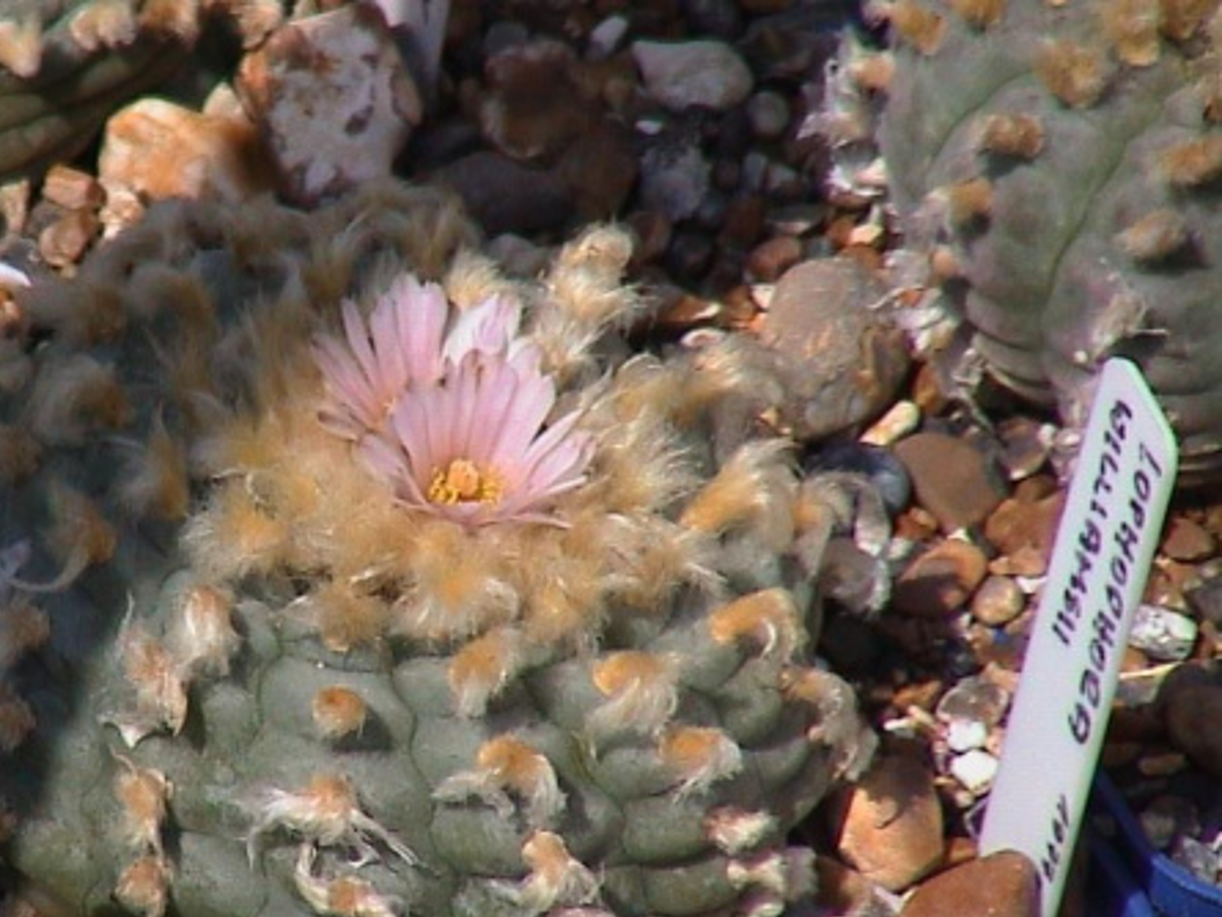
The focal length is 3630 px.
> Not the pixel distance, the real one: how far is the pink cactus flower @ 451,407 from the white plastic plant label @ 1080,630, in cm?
~6.8 cm
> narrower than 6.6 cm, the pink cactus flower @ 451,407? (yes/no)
yes
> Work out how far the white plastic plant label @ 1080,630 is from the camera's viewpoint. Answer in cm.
~36.1 cm
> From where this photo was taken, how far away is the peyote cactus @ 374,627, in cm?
~33.8 cm
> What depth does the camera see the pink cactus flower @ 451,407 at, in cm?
~34.6 cm
